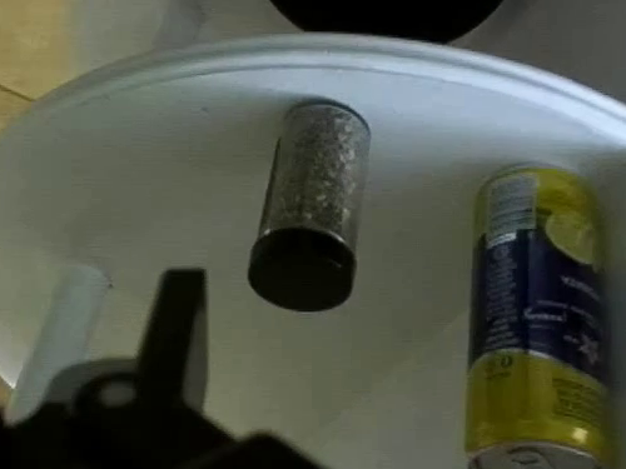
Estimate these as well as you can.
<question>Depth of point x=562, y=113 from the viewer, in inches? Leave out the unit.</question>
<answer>16.5</answer>
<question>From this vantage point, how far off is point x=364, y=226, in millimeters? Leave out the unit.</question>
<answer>494</answer>
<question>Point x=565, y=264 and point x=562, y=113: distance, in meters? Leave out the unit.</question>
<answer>0.069</answer>
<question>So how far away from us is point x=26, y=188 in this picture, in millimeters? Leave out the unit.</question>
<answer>512</answer>
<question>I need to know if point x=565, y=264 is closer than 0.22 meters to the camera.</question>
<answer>no</answer>
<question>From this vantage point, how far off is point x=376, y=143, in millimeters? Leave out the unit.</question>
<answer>445</answer>
